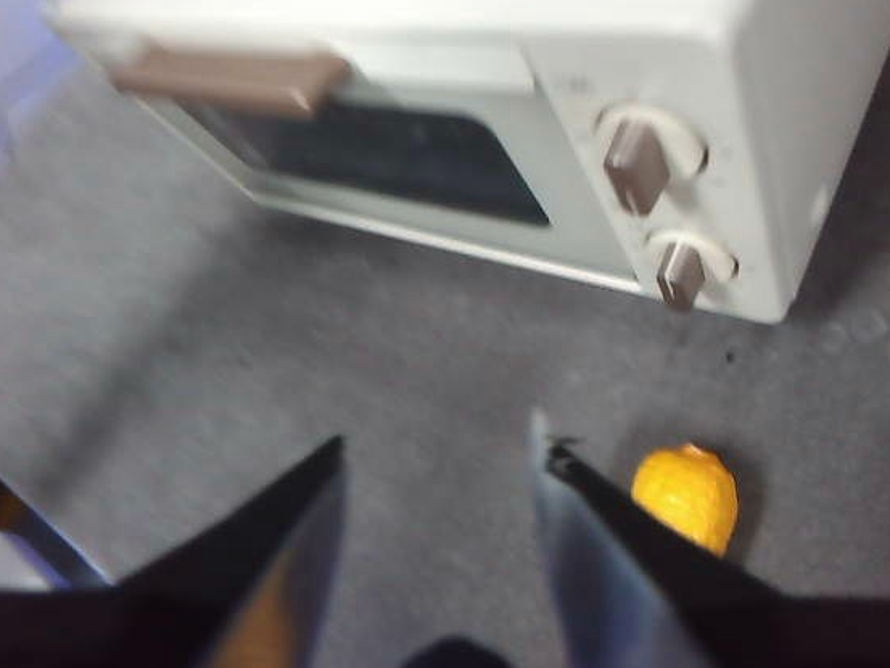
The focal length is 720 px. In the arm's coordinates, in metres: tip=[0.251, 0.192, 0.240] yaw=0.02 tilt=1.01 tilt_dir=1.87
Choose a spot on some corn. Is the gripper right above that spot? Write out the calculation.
Corn: pixel (689, 496)
Going straight down, the gripper lands at: (654, 647)
Offset right in the image ≈ 0.028 m
Offset up in the image ≈ 0.052 m
Image right, in the arm's axes = (cos(yaw), sin(yaw)) = (cos(0.02), sin(0.02)) = (1.000, 0.020)
Image up, in the arm's axes = (-sin(yaw), cos(yaw)) = (-0.020, 1.000)
Move = offset right × image right + offset up × image up = 0.028 × (1.000, 0.020) + 0.052 × (-0.020, 1.000) = (0.027, 0.053) m
Goal = tip + move = (0.251, 0.192) + (0.027, 0.053) = (0.278, 0.245) m
Distance to move = √(0.027² + 0.053²) = 0.059 m
Lined up (within 0.02 m)? 0.059 ≥ 0.02, so no
